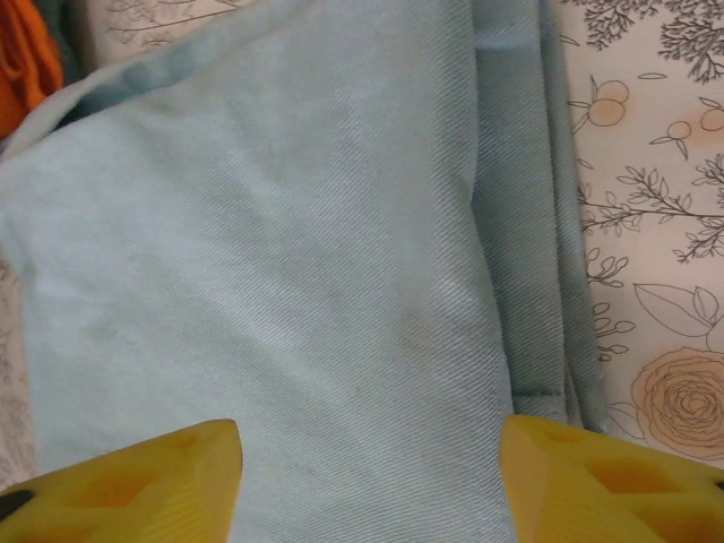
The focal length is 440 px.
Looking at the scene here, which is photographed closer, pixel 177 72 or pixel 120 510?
pixel 120 510

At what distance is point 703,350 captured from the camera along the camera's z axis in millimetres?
145

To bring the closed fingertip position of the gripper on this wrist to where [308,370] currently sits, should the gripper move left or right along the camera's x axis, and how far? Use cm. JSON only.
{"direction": "left", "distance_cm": 2.5}

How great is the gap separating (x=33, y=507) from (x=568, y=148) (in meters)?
0.17

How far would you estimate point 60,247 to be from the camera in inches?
9.57

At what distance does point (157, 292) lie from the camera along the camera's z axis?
0.22 m

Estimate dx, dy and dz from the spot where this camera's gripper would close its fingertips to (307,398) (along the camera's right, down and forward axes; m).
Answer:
(-0.026, 0.019, 0.094)

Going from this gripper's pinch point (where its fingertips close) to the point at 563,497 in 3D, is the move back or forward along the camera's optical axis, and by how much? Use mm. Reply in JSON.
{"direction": "back", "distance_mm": 27}

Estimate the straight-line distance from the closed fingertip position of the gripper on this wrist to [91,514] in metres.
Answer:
0.05

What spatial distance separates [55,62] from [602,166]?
279 mm

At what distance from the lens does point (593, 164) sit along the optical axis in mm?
153

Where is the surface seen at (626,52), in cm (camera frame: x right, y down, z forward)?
(8.6, -7.2, 14.4)

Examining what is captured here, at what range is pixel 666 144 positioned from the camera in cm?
14.2

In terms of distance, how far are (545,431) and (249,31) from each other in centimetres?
21.6

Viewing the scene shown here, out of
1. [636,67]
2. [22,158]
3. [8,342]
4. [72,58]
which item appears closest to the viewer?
[636,67]

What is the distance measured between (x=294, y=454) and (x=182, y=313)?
0.09 meters

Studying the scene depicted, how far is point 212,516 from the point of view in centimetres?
7.8

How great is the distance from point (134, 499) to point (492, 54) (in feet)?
0.55

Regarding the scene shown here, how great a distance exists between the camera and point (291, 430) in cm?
19.4

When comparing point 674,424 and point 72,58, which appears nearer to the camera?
point 674,424

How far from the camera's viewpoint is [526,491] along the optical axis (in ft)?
0.27

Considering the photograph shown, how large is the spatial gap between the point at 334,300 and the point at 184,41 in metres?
0.16

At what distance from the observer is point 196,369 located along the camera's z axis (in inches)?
8.57

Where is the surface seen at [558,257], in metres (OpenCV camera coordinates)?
(0.071, -0.005, 0.161)

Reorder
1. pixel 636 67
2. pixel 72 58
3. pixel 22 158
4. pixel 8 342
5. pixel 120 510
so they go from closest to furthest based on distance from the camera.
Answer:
pixel 120 510, pixel 636 67, pixel 22 158, pixel 72 58, pixel 8 342

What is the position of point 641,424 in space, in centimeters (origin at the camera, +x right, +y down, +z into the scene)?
(9.9, 5.5, 15.6)

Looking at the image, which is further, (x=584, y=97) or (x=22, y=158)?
(x=22, y=158)
